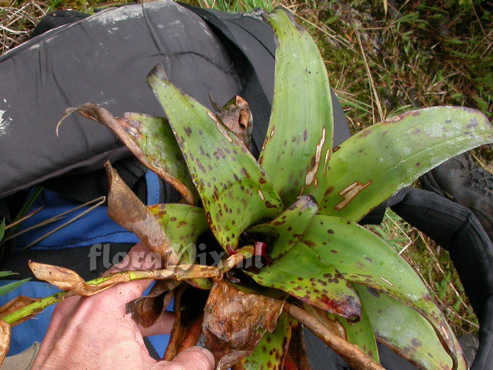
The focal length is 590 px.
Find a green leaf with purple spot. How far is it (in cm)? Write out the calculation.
Location: (298, 113)
Edge pixels: (291, 13), (300, 194)
Size in pixels = √((300 − 291)² + (194 − 13)²) = 181 px
True size ≈ 11.0 cm
Distance from the camera = focal length × true size ÷ size in pixels = 590 × 11.0 ÷ 181 = 35.9 cm
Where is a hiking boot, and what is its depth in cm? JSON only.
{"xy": [473, 196], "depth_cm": 69.9}
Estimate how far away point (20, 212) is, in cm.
52.2
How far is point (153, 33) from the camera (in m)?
0.449
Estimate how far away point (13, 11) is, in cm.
57.8
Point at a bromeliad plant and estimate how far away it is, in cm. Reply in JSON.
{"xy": [274, 249], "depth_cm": 37.1}
